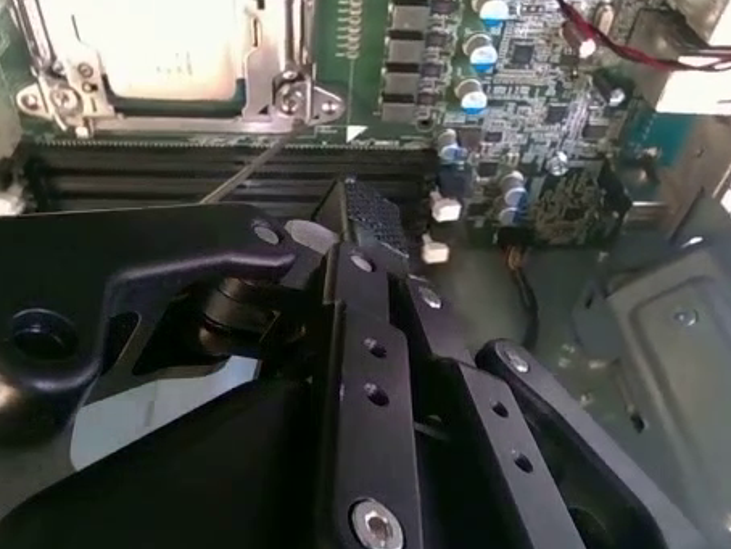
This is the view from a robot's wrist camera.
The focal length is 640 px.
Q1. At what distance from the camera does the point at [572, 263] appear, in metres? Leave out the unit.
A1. 0.253

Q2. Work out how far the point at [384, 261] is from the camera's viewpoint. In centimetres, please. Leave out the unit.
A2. 12.9

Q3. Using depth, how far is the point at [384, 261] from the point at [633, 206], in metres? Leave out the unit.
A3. 0.118

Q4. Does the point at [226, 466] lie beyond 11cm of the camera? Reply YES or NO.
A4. NO

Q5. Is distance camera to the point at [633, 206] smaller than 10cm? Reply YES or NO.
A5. NO

